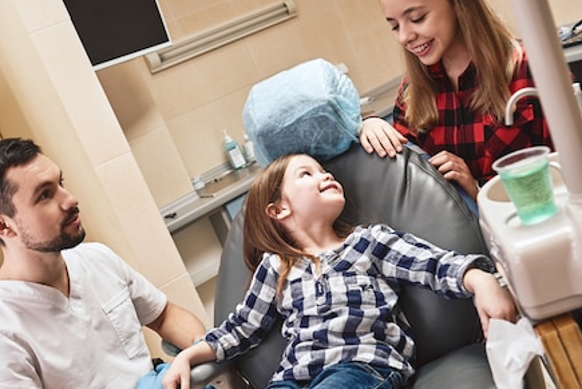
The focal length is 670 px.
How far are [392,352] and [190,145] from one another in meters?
2.33

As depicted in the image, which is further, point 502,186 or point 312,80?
point 312,80

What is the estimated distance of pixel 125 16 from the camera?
290cm

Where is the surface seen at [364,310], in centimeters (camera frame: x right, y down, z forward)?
(16, 25, 143)

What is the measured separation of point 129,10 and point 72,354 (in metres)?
1.79

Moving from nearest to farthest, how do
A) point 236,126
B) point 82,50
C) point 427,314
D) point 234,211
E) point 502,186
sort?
point 502,186 < point 427,314 < point 82,50 < point 234,211 < point 236,126

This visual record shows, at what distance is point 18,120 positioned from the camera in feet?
9.48

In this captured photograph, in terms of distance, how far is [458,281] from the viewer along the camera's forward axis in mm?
1277

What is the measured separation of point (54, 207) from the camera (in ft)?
5.34

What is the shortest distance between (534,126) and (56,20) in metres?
1.69

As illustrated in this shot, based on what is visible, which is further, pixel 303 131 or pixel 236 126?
pixel 236 126

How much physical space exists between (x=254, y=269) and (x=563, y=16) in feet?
8.50

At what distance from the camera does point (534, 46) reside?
82cm

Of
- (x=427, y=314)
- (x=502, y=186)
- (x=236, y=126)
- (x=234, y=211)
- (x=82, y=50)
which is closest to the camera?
(x=502, y=186)

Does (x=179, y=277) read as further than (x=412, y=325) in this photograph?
Yes

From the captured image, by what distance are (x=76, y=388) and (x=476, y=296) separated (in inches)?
38.2

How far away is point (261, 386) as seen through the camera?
1572mm

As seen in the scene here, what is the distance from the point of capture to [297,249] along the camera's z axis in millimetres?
1669

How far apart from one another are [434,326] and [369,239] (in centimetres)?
24

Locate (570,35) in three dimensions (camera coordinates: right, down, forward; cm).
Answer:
(126, -72, 308)

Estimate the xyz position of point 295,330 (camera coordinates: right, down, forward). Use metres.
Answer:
(0.01, 0.31, 1.51)

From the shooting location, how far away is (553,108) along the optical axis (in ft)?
2.73

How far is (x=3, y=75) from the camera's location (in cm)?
273
